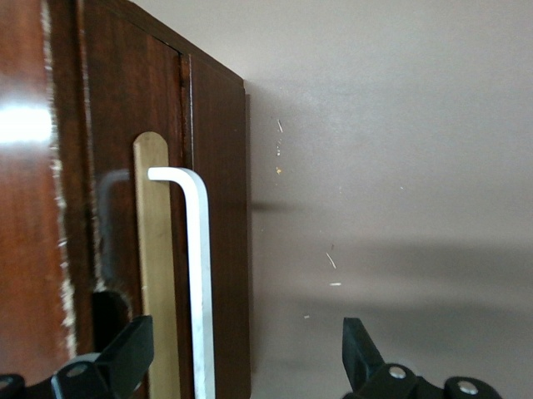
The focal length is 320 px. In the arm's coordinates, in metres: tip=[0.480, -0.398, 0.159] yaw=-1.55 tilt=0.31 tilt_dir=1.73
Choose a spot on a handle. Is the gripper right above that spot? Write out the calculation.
Handle: at (191, 183)
Where the gripper would land: (310, 244)
Offset right in the image: about -0.037 m
Offset up in the image: about 0.072 m
Image right, in the arm's axes = (cos(yaw), sin(yaw)) = (cos(-1.55), sin(-1.55)) = (0.021, -1.000)
Image up, in the arm's axes = (-sin(yaw), cos(yaw)) = (1.000, 0.021)
Move = offset right * image right + offset up * image up = -0.037 * (0.021, -1.000) + 0.072 * (1.000, 0.021) = (0.071, 0.039) m
New position = tip + move = (0.480, -0.398) + (0.071, 0.039) = (0.551, -0.359) m
Distance to move = sqrt(0.071^2 + 0.039^2) = 0.081 m
Lined up (within 0.02 m)? 0.081 >= 0.02, so no
